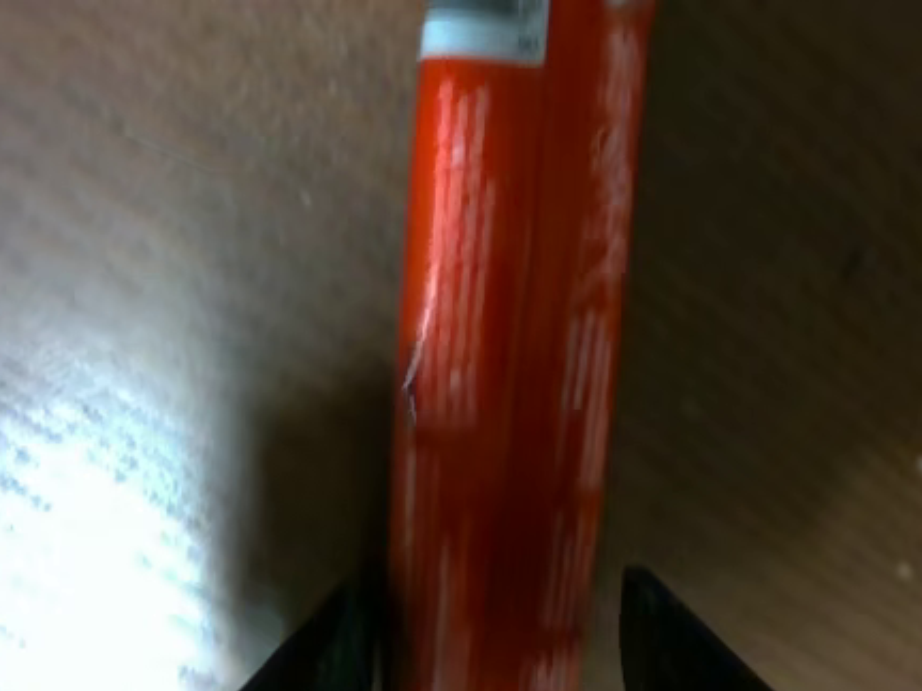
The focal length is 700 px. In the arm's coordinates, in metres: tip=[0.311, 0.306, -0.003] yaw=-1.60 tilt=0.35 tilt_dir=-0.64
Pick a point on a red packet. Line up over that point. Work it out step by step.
Red packet: at (534, 62)
Going straight down, the gripper lands at: (476, 635)
Gap right in the image: about 0.003 m
Gap up in the image: about 0.071 m
Image right, in the arm's axes = (cos(yaw), sin(yaw)) = (cos(-1.60), sin(-1.60)) = (-0.029, -1.000)
Image up, in the arm's axes = (-sin(yaw), cos(yaw)) = (1.000, -0.029)
Move = gap right * image right + gap up * image up = 0.003 * (-0.029, -1.000) + 0.071 * (1.000, -0.029) = (0.071, -0.005) m
Goal = tip + move = (0.311, 0.306) + (0.071, -0.005) = (0.382, 0.301) m
Length of the move = sqrt(0.071^2 + (-0.005)^2) = 0.071 m
Lined up before the move (within 0.02 m)? 0.071 >= 0.02, so no
